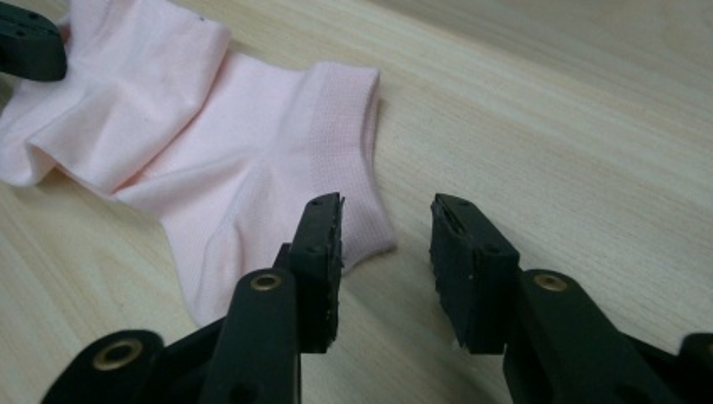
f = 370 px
Q1. camera-to-sock at (211, 127) minus camera-to-spot at pixel (702, 167), in inches? Number only. If it isn't there, say "N/A".
A1. 1.6

